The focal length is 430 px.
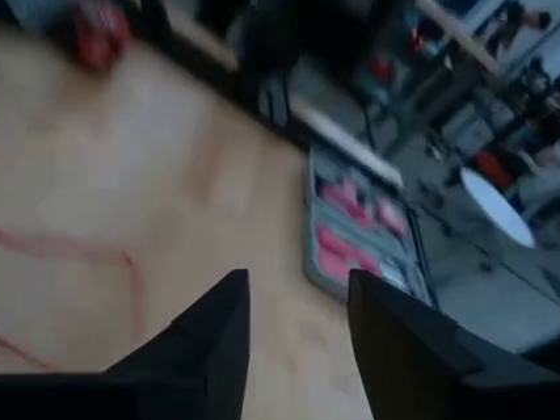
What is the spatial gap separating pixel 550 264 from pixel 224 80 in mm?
4332

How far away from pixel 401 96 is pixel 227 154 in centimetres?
278.2

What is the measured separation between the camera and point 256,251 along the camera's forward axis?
0.467 meters

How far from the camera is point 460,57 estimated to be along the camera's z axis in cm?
274.6

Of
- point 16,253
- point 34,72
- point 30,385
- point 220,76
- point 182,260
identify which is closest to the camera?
point 30,385

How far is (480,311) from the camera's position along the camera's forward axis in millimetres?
2650

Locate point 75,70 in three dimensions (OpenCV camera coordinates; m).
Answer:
(-0.233, -0.159, 0.474)

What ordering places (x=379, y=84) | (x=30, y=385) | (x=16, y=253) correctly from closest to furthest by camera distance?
(x=30, y=385) → (x=16, y=253) → (x=379, y=84)

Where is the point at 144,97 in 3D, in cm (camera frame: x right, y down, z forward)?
(-16.9, -14.0, 52.4)

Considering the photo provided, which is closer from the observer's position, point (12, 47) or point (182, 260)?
point (182, 260)

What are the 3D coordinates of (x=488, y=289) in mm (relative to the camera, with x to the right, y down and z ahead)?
(1409, 539, 2943)

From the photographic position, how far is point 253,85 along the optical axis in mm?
662

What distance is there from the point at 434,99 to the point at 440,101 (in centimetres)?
4.6

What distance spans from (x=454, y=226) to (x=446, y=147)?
4.063 feet

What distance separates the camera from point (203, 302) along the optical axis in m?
0.080

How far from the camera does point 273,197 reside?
1.832 feet

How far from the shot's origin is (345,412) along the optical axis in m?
0.399

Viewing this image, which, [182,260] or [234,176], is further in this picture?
[234,176]

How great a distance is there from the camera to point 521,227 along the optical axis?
1.824 metres

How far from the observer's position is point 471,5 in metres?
3.721

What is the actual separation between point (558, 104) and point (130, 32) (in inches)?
159.49

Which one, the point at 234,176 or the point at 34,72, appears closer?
the point at 34,72

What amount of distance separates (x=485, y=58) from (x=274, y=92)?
2.182m
